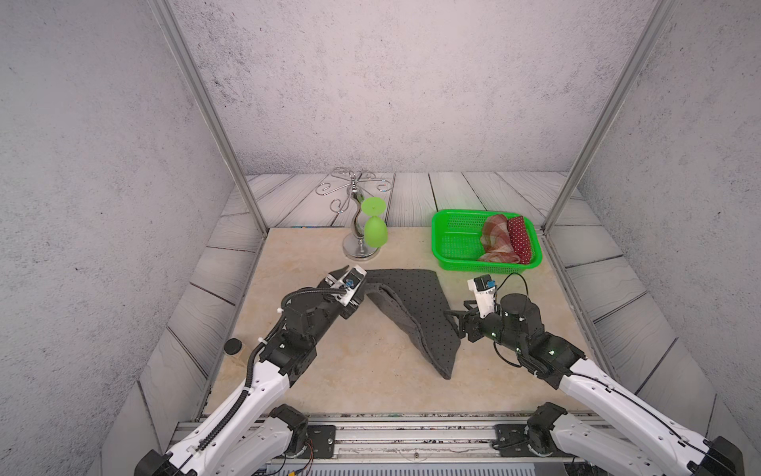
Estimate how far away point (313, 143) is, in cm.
99.7
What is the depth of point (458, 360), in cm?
88.7
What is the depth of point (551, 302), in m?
1.02
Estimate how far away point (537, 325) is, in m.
0.57
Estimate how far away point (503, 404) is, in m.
0.81
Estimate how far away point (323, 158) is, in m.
1.04
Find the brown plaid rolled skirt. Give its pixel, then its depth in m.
(496, 238), 1.062 m
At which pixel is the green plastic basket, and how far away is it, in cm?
(456, 234), 120.2 cm
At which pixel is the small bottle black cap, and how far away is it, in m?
(232, 346), 0.811 m
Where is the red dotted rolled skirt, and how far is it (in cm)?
(519, 238), 107.1 cm
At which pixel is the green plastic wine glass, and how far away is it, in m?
(375, 233), 1.003 m
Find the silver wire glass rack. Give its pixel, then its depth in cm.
(355, 248), 116.7 cm
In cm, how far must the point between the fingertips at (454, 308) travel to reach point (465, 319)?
9.5
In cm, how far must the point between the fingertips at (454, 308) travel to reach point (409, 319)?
11.9
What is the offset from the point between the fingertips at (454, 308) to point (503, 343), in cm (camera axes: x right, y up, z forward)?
7.5, -4.7, -13.5
